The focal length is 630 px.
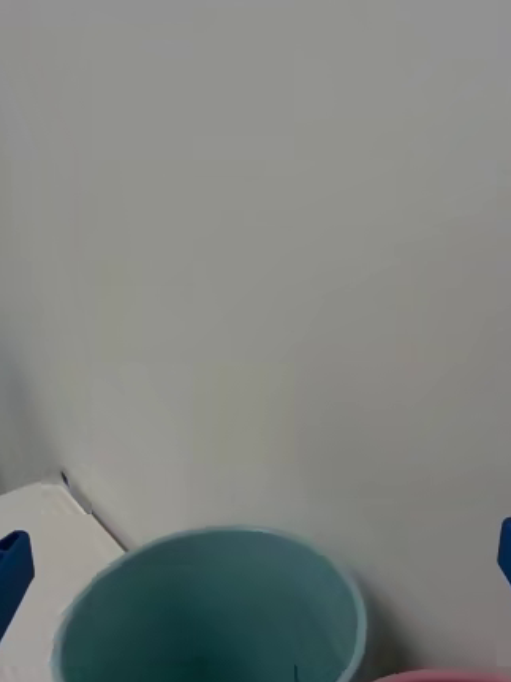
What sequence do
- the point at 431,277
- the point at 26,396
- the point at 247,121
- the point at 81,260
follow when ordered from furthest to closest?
the point at 26,396
the point at 81,260
the point at 247,121
the point at 431,277

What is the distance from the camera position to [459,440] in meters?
0.286

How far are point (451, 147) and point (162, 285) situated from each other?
29.3 cm

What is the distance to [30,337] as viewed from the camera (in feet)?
2.892

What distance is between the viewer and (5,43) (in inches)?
26.01

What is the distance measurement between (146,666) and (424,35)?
1.261 ft

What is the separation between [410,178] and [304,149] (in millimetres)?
72

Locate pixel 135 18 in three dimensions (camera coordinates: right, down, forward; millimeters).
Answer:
(-82, -221, 433)

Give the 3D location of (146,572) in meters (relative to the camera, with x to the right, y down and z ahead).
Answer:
(-0.068, 0.145, 0.385)

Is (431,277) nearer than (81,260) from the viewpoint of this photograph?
Yes

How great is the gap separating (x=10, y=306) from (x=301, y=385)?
2.224 feet

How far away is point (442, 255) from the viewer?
270mm

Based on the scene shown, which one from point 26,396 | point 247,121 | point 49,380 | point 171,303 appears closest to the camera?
point 247,121

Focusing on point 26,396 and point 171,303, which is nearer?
point 171,303

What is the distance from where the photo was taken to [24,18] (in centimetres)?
60.1

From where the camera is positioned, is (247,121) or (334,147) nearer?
(334,147)

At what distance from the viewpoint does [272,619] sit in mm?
401

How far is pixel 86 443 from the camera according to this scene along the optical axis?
2.594 ft

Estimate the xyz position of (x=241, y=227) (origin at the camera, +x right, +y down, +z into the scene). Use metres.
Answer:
(-0.009, -0.070, 0.389)

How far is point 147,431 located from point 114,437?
0.103 meters

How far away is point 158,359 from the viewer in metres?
0.540

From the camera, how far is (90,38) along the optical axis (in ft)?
1.625

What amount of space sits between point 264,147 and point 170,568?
0.264 meters
